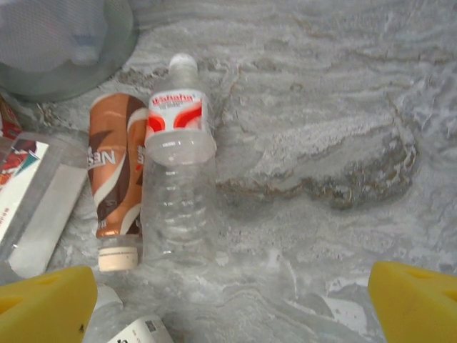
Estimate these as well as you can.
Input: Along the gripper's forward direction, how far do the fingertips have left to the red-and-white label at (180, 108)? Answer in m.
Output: 0.183 meters
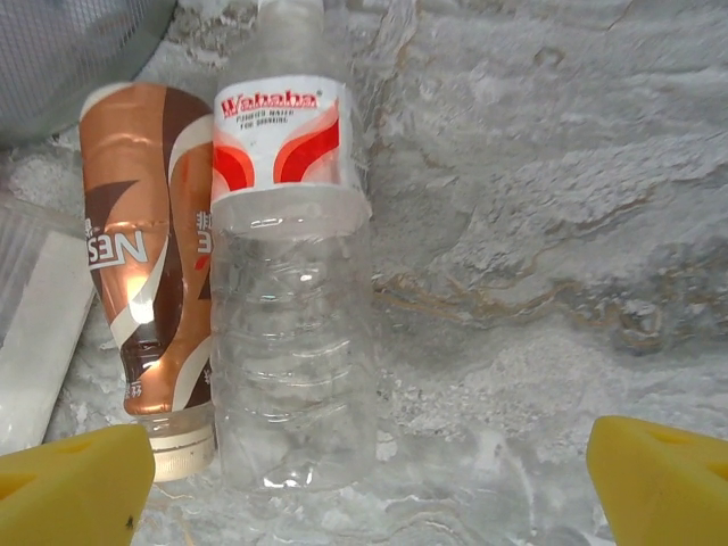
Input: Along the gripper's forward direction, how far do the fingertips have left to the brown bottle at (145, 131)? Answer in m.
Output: 0.116 meters
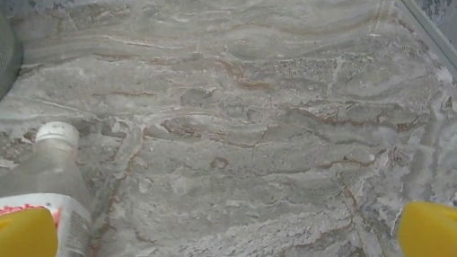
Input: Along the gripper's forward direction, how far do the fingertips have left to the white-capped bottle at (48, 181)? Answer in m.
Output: 0.112 meters
